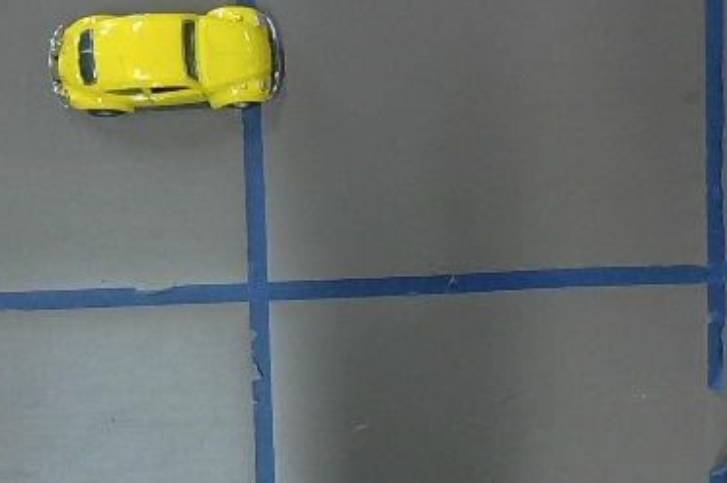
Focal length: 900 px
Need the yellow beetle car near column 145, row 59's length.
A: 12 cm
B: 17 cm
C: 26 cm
A
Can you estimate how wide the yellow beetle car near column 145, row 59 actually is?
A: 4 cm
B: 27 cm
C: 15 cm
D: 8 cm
A
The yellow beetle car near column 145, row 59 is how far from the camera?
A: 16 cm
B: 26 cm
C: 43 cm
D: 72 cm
C
